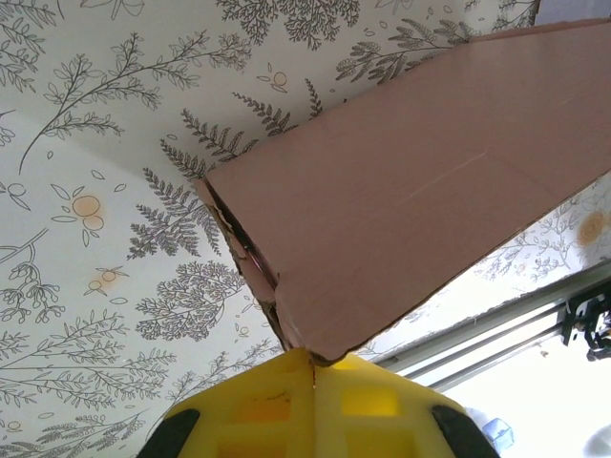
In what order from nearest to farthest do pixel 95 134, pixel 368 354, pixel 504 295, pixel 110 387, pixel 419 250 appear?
pixel 419 250 < pixel 95 134 < pixel 110 387 < pixel 368 354 < pixel 504 295

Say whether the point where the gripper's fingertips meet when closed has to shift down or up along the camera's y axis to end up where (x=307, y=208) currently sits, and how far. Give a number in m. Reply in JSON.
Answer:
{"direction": "up", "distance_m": 0.042}

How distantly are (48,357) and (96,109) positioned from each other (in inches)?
5.85

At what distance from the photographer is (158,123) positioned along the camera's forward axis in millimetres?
195

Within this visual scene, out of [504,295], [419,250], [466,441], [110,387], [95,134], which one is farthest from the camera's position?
[504,295]

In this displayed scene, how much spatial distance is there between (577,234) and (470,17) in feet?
0.861

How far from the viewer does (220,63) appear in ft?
0.640

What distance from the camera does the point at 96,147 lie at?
188 millimetres

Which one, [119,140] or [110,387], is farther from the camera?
[110,387]

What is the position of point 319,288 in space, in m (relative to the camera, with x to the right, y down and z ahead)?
(0.003, 0.015, 0.097)

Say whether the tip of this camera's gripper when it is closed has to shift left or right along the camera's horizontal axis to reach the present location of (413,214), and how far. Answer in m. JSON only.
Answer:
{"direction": "right", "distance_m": 0.029}

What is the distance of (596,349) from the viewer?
49.5 cm

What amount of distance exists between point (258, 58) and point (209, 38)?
27mm

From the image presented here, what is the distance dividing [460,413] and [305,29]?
20.4 centimetres

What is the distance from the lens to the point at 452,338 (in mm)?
363

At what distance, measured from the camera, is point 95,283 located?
0.213 m

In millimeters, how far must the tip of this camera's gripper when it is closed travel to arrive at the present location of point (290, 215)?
52

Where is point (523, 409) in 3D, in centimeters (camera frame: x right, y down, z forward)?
(27.8, 23.3, 47.6)

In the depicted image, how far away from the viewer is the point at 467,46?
0.230 meters

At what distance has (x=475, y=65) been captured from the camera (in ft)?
0.633

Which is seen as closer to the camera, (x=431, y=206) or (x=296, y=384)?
(x=296, y=384)

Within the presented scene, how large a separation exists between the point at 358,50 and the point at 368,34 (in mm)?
10

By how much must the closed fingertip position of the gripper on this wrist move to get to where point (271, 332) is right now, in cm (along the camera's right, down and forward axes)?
(-2.9, 4.2, 18.1)

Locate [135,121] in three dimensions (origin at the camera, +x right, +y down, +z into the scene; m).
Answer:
(-0.089, -0.056, 0.190)

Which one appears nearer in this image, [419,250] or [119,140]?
[419,250]

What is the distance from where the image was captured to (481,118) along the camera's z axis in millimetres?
144

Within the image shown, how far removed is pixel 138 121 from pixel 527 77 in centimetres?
18.5
